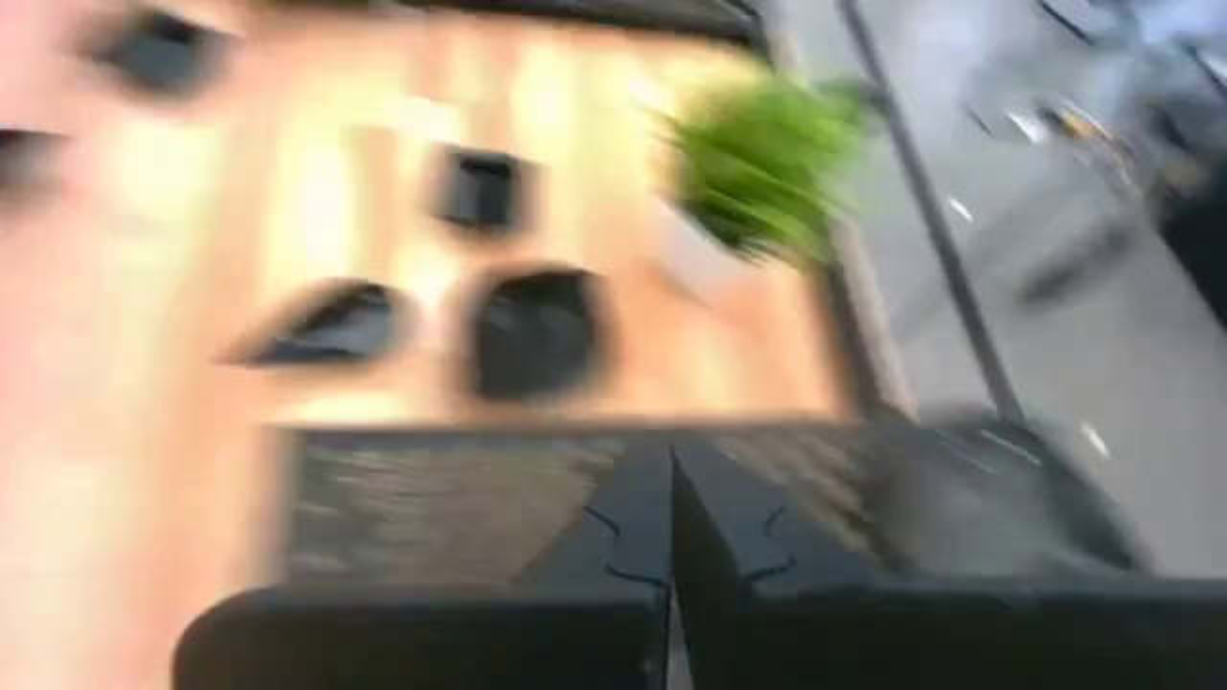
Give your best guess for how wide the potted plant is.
0.086m
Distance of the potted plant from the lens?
0.324m
